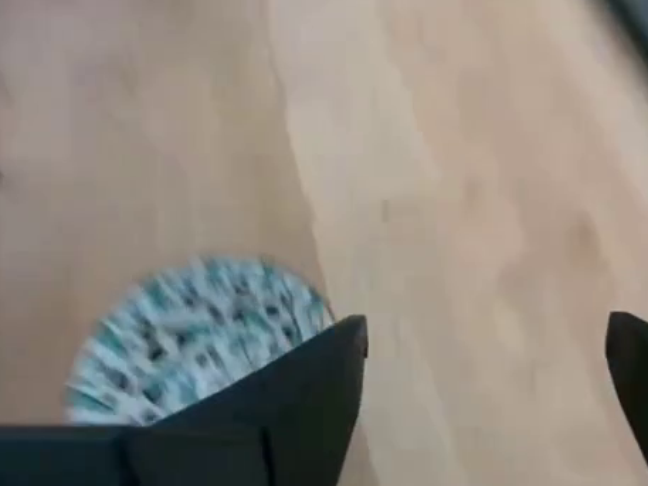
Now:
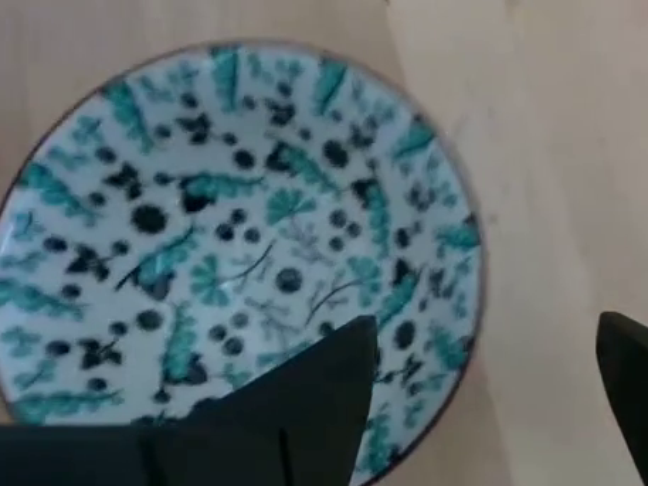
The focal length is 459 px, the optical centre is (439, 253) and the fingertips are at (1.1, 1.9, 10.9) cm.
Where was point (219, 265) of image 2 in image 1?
[195, 381]
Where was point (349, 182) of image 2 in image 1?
[281, 325]
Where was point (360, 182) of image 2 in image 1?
[287, 326]
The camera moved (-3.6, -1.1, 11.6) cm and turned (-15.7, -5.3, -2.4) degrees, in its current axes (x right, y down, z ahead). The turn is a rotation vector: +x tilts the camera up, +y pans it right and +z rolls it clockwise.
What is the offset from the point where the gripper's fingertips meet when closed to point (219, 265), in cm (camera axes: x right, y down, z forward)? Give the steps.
Match in image 1: (195, 381)
Lens distortion: small
Without the rotation = (195, 381) rotated by (15.7, 5.3, 2.4) degrees = (252, 241)
Parallax in x = 252 - 219 = 33 px
Pixels from centre = 252 - 439 = -187 px
Depth = (focal length * move right - pixels from centre * move ahead) / parallax = (459 * (-3.6) - (-187) * 11.6) / 33 = (-1652.4 - (-2169.2)) / 33 = 516.8 / 33 = 15.7 cm
Right of the camera = (x - centre x) * depth / focal length = (219 - 439) * 15.7 / 459 = -7.5 cm
Down from the camera = (y - centre y) * depth / focal length = (265 - 253) * 15.7 / 459 = 0.4 cm
From the fingertips = (right, down, depth) - fingertips = (-7.5, 0.4, 15.7) - (1.1, 1.9, 10.9) = (-8.6, -1.5, 4.8) cm
Is that point where the fingertips would close? no
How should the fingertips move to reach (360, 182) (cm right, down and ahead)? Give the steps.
Match in image 1: (287, 326)
Lens distortion: small
Without the rotation = (287, 326) rotated by (15.7, 5.3, 2.4) degrees = (333, 194)
Parallax in x = 333 - 360 = -27 px
Pixels from centre = 333 - 439 = -106 px
Depth = (focal length * move right - pixels from centre * move ahead) / parallax = (459 * (-3.6) - (-106) * 11.6) / (-27) = (-1652.4 - (-1229.6)) / (-27) = -422.8 / (-27) = 15.7 cm
Right of the camera = (x - centre x) * depth / focal length = (360 - 439) * 15.7 / 459 = -2.7 cm
Down from the camera = (y - centre y) * depth / focal length = (182 - 253) * 15.7 / 459 = -2.4 cm
From the fingertips = (right, down, depth) - fingertips = (-2.7, -2.4, 15.7) - (1.1, 1.9, 10.9) = (-3.8, -4.3, 4.8) cm
Is that point where the fingertips would close? no
